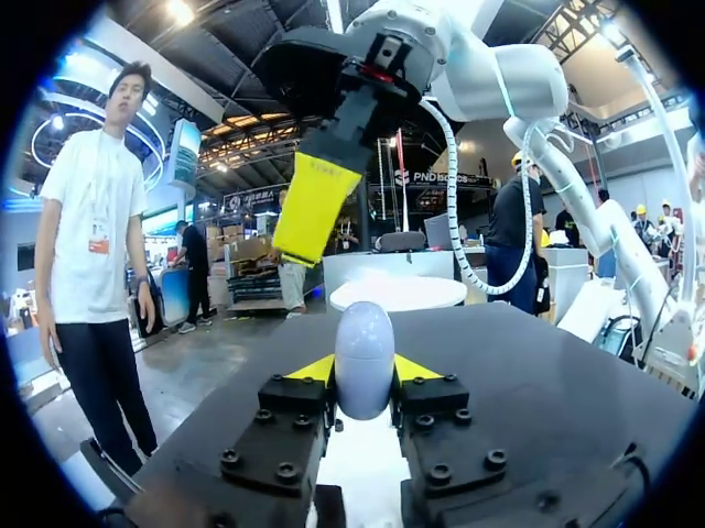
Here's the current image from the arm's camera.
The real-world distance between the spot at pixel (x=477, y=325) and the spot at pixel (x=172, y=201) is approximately 13.3 feet.
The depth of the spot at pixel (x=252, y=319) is 9.1 feet.
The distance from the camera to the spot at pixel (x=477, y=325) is 1.6 feet.
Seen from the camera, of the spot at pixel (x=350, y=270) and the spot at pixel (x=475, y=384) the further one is the spot at pixel (x=350, y=270).
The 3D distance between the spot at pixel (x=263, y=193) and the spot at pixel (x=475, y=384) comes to 19.4 feet.
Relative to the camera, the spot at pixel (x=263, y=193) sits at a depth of 16.9 feet.
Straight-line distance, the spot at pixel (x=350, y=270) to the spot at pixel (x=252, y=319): 6.7 feet.
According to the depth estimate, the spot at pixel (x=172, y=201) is 8.6 feet from the camera.
